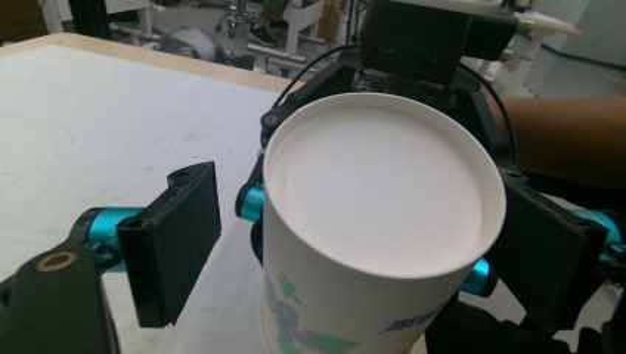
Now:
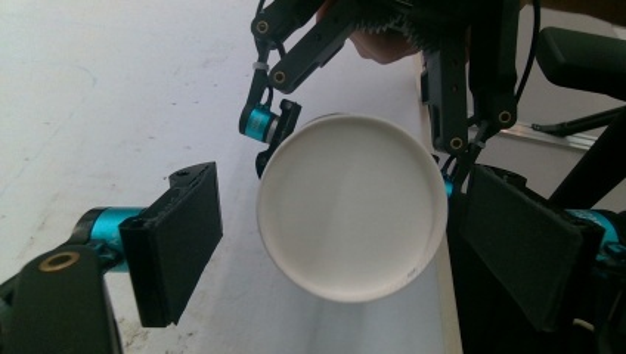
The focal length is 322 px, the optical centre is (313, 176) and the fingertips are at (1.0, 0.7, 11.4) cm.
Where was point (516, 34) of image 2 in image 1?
[492, 116]
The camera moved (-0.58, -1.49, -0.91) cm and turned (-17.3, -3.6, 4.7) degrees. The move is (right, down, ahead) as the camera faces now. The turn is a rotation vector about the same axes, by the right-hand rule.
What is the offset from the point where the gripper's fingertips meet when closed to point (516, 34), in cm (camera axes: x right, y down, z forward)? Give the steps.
Same point in image 1: (492, 116)
Lens distortion: small
Corrected for the turn = (492, 116) rotated by (17.3, 3.6, -4.7) degrees = (533, -18)
Shift in y = -18 - 34 = -52 px
Pixels from centre = -18 - 176 = -194 px
Depth = (focal length * move down - pixels from centre * move ahead) / shift = (322 * (-1.49) - (-194) * (-0.91)) / (-52) = (-479.78 - 176.54) / (-52) = -656.32 / (-52) = 12.6 cm
Right of the camera = (x - centre x) * depth / focal length = (516 - 313) * 12.6 / 322 = 7.9 cm
Down from the camera = (y - centre y) * depth / focal length = (34 - 176) * 12.6 / 322 = -5.6 cm
From the fingertips = (right, down, depth) - fingertips = (7.9, -5.6, 12.6) - (1.0, 0.7, 11.4) = (6.9, -6.3, 1.2) cm
Would the fingertips close on that exact spot? no
